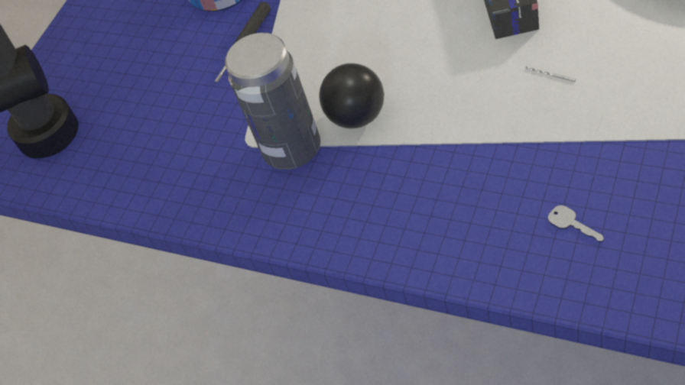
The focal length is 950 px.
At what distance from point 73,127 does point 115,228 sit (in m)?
0.151

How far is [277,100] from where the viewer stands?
34.82 inches

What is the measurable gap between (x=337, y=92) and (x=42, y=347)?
0.996 meters

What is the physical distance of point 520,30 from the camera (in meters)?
1.011

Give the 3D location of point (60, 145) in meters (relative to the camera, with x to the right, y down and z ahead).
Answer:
(-0.311, -0.052, 1.046)

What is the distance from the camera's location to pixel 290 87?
886 millimetres

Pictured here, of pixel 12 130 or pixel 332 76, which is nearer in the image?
pixel 332 76

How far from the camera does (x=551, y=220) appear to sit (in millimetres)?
867

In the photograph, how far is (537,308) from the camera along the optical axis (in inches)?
32.34

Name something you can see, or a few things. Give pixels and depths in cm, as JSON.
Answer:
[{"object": "jar", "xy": [273, 100], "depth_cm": 88.3}, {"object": "key", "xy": [569, 220], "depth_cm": 86.3}, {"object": "ball", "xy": [351, 95], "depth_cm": 93.4}]

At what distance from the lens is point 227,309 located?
65.36 inches

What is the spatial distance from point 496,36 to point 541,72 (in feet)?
0.232

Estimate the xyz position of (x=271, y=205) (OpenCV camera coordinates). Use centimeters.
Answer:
(-7.1, 1.3, 95.0)

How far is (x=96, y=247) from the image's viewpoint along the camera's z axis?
5.920 feet

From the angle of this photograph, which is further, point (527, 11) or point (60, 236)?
point (60, 236)

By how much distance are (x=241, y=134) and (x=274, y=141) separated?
9.8 centimetres

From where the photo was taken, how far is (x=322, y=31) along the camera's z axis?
108.3 cm

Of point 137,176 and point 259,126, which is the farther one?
point 137,176
